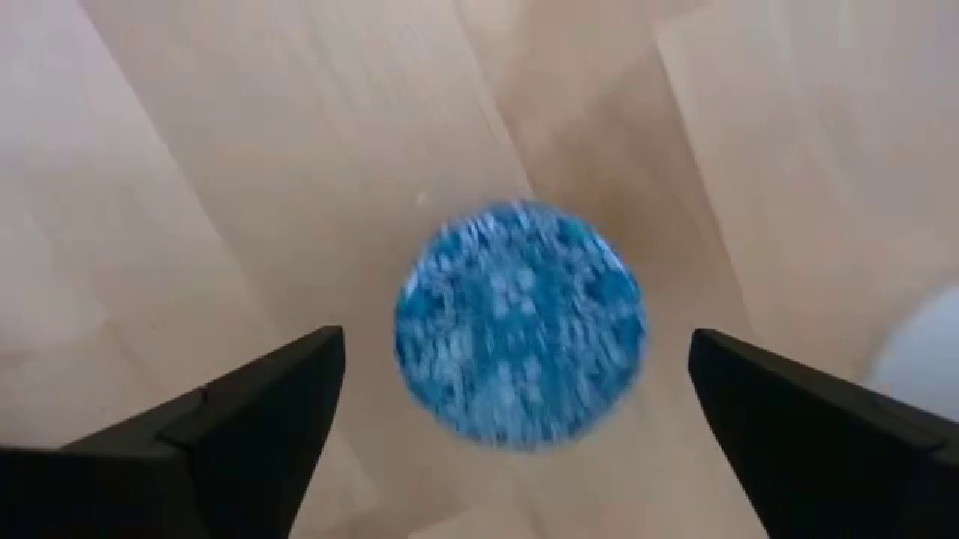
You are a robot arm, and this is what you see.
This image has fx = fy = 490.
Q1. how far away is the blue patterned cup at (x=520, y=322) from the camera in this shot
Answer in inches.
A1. 4.5

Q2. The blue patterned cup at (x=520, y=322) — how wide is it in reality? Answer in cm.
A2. 6.1

